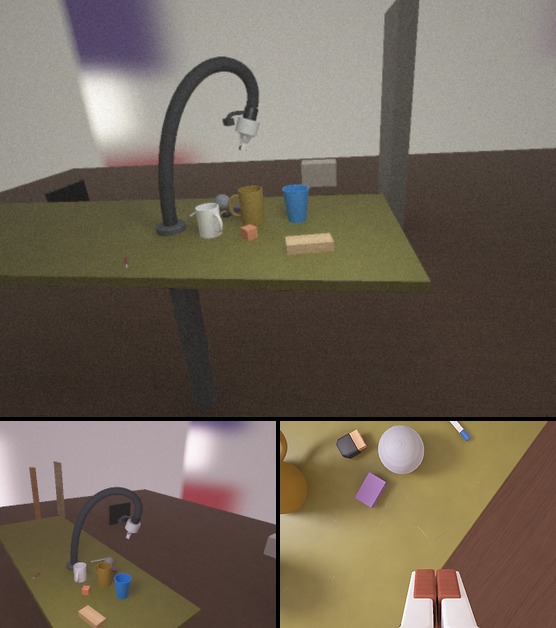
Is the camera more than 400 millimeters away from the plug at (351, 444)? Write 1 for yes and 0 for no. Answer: 0
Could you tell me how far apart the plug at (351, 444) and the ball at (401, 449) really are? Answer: around 81 millimeters
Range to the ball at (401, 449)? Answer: around 219 millimeters
